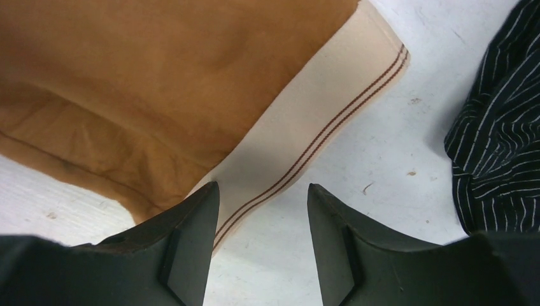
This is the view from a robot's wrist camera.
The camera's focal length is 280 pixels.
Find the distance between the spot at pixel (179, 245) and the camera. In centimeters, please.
Close to 8.0cm.

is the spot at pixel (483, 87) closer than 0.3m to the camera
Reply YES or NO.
YES

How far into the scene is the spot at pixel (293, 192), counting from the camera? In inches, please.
The depth is 6.7in.

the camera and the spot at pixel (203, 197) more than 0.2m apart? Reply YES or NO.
NO

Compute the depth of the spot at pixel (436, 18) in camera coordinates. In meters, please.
Around 0.131m.

